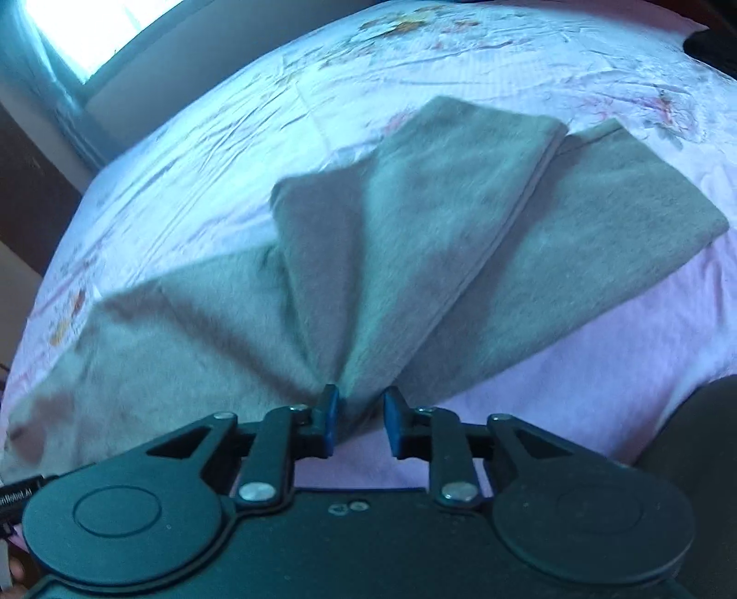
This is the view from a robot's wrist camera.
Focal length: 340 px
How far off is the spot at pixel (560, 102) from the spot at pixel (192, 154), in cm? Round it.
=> about 59 cm
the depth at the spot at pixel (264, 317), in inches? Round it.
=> about 8 in
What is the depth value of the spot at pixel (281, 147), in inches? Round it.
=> about 15 in
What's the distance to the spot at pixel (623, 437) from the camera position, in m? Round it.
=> about 0.12 m
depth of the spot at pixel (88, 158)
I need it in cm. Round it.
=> about 120 cm
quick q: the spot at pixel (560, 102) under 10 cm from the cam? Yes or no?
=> no
